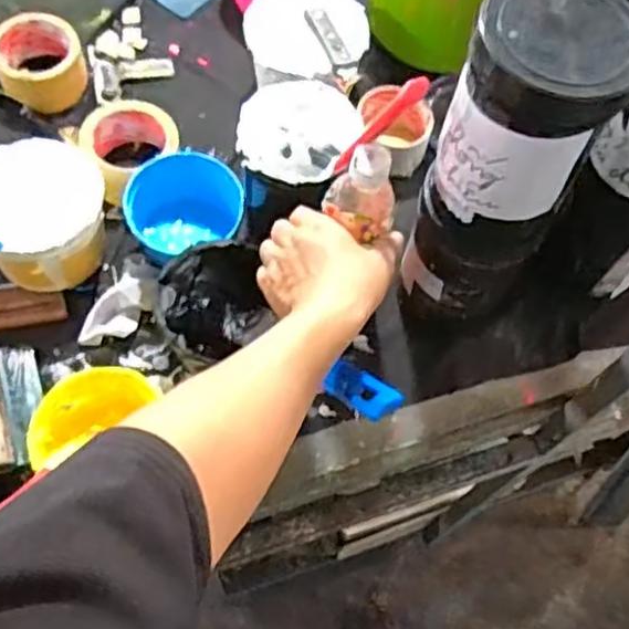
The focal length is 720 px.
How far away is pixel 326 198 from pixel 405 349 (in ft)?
0.634

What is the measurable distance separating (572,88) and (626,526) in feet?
4.446

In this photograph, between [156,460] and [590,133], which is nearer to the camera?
[156,460]

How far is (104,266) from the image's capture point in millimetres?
762

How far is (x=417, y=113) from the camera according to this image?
33.21 inches

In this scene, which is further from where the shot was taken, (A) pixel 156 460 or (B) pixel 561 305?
(B) pixel 561 305

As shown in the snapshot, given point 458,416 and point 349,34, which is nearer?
point 458,416

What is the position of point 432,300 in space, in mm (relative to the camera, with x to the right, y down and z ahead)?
(113, -11, 696)

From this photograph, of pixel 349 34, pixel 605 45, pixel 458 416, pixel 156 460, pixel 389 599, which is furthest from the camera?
pixel 389 599

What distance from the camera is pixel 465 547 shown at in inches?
57.55

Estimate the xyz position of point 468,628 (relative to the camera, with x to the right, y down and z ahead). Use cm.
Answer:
(31.5, 64.2, 139.1)

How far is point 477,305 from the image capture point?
0.693 metres

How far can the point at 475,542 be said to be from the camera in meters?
1.466

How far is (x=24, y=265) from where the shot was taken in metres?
0.707

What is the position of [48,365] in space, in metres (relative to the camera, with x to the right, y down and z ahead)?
(-0.260, 0.052, 0.706)

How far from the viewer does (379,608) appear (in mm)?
1411

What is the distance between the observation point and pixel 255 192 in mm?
714

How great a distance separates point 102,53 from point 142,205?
254mm

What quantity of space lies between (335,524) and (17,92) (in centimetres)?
59.4

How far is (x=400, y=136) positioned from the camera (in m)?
0.837

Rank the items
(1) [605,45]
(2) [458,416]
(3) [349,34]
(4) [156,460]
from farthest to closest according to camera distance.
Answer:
(3) [349,34] > (2) [458,416] > (1) [605,45] > (4) [156,460]

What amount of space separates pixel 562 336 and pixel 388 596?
34.24 inches
